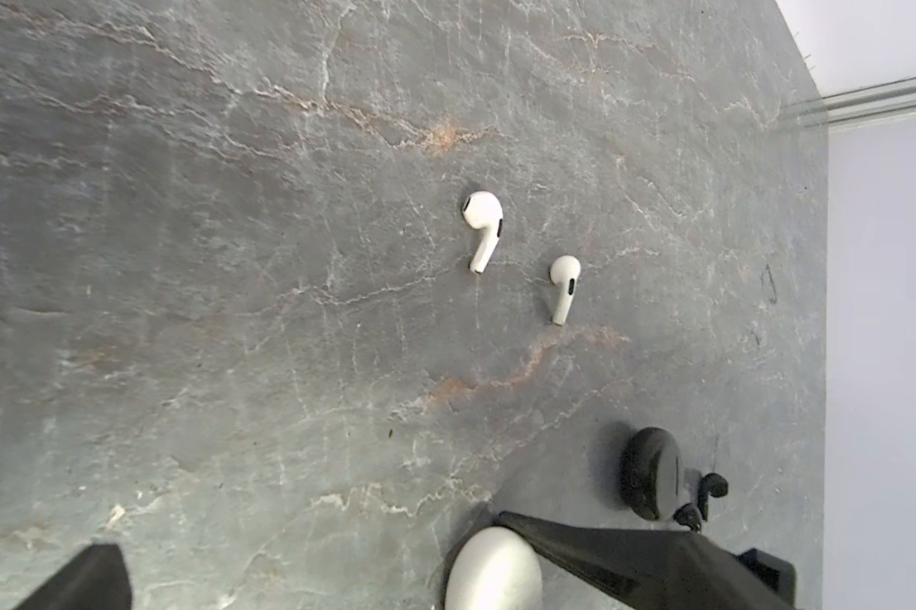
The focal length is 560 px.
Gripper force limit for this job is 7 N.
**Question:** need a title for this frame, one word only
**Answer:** Earbuds

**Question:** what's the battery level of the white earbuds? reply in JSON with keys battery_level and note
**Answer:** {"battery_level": null, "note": "can't tell from a photo"}

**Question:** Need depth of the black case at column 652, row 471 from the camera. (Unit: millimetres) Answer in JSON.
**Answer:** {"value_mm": 316}

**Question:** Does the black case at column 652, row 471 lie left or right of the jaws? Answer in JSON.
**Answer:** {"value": "right"}

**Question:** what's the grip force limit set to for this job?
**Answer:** The grip force limit is 7 N.

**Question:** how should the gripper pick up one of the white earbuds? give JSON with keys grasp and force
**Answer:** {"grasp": "close gently across the stem", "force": "low, so it isn't crushed or scratched"}

